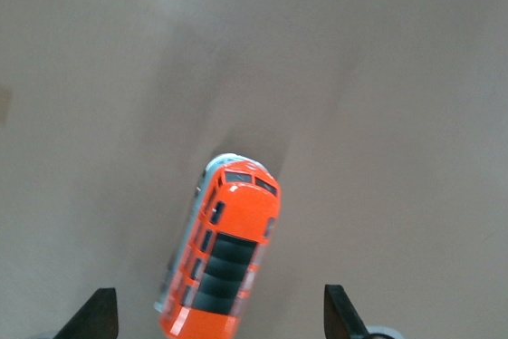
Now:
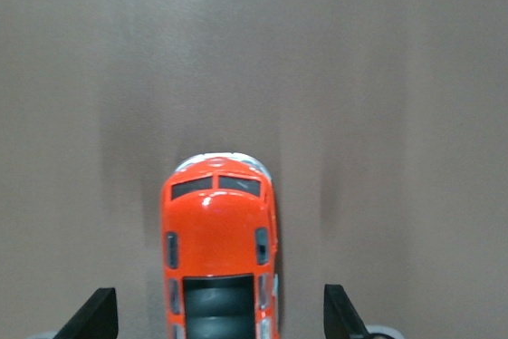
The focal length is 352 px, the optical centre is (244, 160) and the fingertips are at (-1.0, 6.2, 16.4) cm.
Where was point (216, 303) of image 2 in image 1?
[230, 252]
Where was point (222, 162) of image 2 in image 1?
[255, 168]
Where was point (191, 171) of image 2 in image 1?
[237, 166]
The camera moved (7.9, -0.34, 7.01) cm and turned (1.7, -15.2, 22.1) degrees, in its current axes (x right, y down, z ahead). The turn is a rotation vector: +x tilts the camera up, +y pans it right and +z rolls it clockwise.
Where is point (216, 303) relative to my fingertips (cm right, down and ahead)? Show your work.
Same point in image 1: (230, 252)
Lens distortion: small
Corrected for the turn = (230, 252) rotated by (-1.7, 15.2, -22.1) degrees = (363, 247)
Shift in x = 363 − 216 = 147 px
Pixels from centre = 363 − 244 = 119 px
Depth = (focal length × move right − pixels from centre × move ahead) ÷ shift = (352 × 7.9 − 119 × 7.01) ÷ 147 = (2780.8 − 834.19) ÷ 147 = 1946.61 ÷ 147 = 13.2 cm
Right of the camera = (x − centre x) × depth ÷ focal length = (216 − 244) × 13.2 ÷ 352 = -1.0 cm
Down from the camera = (y − centre y) × depth ÷ focal length = (303 − 160) × 13.2 ÷ 352 = 5.4 cm
From the fingertips = (right, down, depth) − fingertips = (-1.0, 5.4, 13.2) − (-1.0, 6.2, 16.4) = (0.0, -0.8, -3.2) cm
Between the fingers? maybe
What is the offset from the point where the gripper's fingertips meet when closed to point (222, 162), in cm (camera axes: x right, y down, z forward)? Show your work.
Same point in image 1: (255, 168)
Lens distortion: small
Corrected for the turn = (255, 168) rotated by (-1.7, 15.2, -22.1) degrees = (354, 155)
Shift in x = 354 − 222 = 132 px
Pixels from centre = 354 − 244 = 110 px
Depth = (focal length × move right − pixels from centre × move ahead) ÷ shift = (352 × 7.9 − 110 × 7.01) ÷ 132 = (2780.8 − 771.1) ÷ 132 = 2009.7 ÷ 132 = 15.2 cm
Right of the camera = (x − centre x) × depth ÷ focal length = (222 − 244) × 15.2 ÷ 352 = -0.9 cm
Down from the camera = (y − centre y) × depth ÷ focal length = (162 − 160) × 15.2 ÷ 352 = 0.1 cm
From the fingertips = (right, down, depth) − fingertips = (-0.9, 0.1, 15.2) − (-1.0, 6.2, 16.4) = (0.1, -6.1, -1.2) cm
Between the fingers? no
